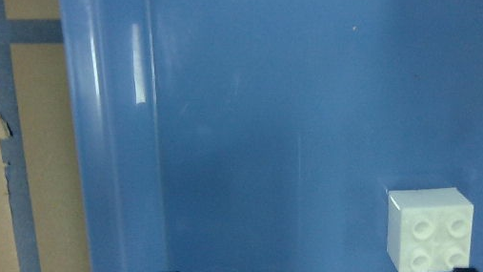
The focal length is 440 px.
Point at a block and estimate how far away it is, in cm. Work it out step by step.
Pixel: (430, 219)
Opposite edges: (388, 231), (471, 231)
Apparent size = 471 - 388 = 83 px
Actual size ~ 3.6 cm
Depth = focal length * actual size / apparent size = 440 * 3.6 / 83 = 19.1 cm
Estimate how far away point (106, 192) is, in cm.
17.0
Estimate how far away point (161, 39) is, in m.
0.187
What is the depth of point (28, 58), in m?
0.188
